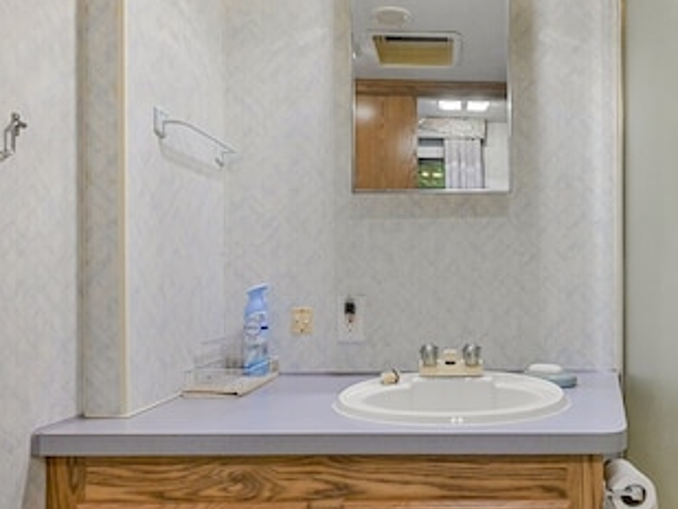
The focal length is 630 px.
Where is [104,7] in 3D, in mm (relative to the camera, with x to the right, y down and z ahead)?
(-463, -503, 1421)

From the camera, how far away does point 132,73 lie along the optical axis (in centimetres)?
144

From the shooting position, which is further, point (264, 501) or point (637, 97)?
point (637, 97)

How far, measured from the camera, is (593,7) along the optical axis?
5.88ft

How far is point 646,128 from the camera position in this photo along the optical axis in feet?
5.15

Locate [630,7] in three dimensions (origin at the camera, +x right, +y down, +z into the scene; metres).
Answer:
(0.83, -0.70, 1.70)

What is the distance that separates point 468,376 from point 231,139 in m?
0.99

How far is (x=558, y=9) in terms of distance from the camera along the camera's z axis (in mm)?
1813

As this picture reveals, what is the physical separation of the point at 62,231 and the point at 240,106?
76 centimetres

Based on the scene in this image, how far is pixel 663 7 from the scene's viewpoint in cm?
144

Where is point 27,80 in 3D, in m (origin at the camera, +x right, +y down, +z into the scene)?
(-0.55, -0.32, 1.29)

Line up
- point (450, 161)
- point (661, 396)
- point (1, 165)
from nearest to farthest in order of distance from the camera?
point (1, 165) → point (661, 396) → point (450, 161)

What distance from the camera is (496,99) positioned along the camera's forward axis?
1.80 metres

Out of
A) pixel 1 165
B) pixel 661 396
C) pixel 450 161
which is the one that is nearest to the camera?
pixel 1 165

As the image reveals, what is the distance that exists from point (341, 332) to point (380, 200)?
408 mm

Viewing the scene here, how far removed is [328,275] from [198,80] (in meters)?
0.63

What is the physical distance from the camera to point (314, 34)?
76.6 inches

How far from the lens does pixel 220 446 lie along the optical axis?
4.08 ft

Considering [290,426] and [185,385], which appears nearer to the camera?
[290,426]

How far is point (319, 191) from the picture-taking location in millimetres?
1934

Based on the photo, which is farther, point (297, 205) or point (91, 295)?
point (297, 205)

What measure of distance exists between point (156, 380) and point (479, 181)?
100 cm

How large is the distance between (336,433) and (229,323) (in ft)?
2.67
